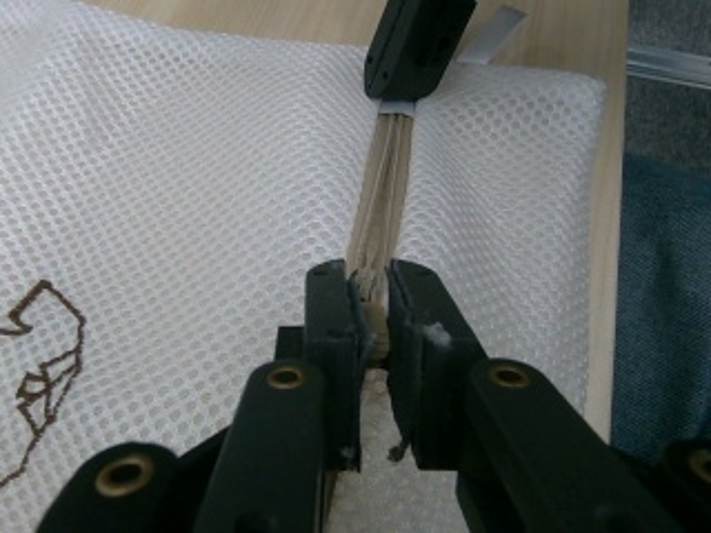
Prompt: Is point x=41, y=127 more in the foreground than point x=134, y=414?
Response: no

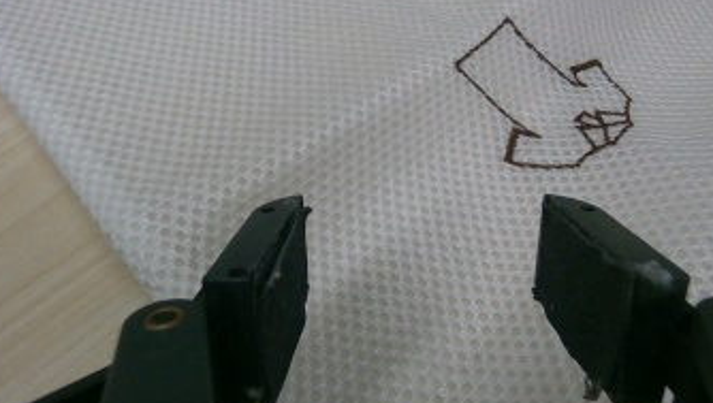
Prompt: Is point x=210, y=303 more in the foreground than point x=447, y=90?
Response: yes

